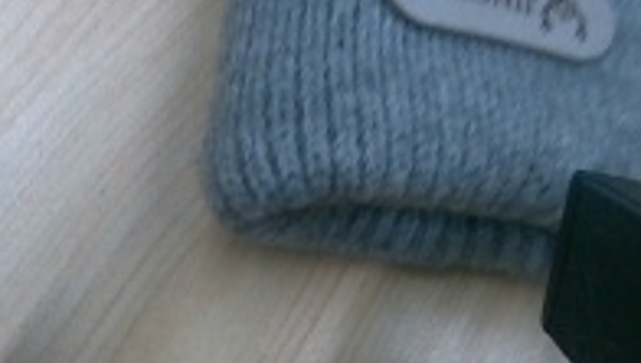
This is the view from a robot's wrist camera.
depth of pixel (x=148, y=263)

About 121 mm.

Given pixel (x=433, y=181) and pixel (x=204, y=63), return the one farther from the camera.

Pixel (x=204, y=63).

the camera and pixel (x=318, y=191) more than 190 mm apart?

No.

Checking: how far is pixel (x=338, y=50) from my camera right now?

About 116 mm.

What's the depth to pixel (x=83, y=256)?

About 118 mm.

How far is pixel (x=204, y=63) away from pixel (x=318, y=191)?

About 46 mm.

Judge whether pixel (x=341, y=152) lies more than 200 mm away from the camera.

No.

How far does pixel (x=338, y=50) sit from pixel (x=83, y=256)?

About 55 mm.

